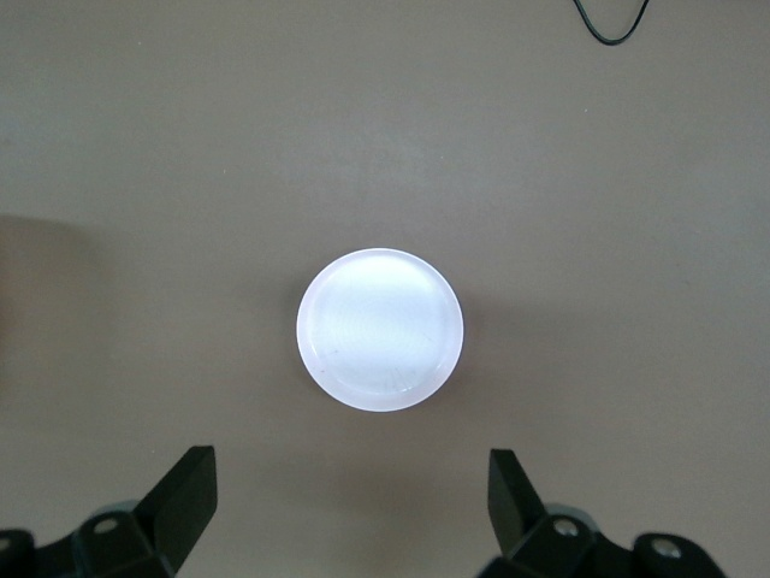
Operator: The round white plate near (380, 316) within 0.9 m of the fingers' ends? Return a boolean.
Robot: True
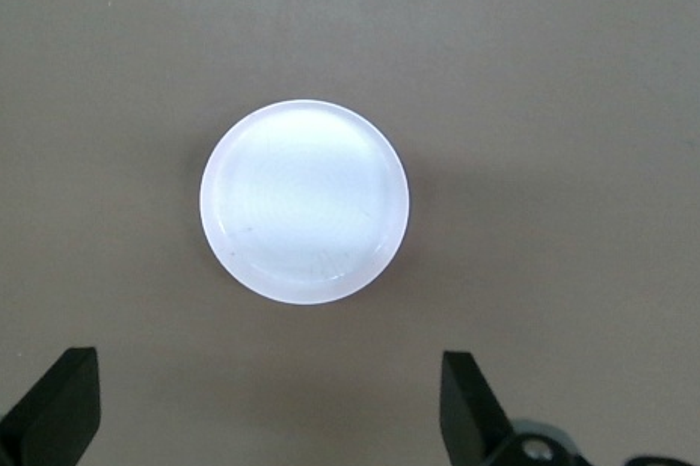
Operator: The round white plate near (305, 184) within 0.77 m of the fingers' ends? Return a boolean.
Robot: True
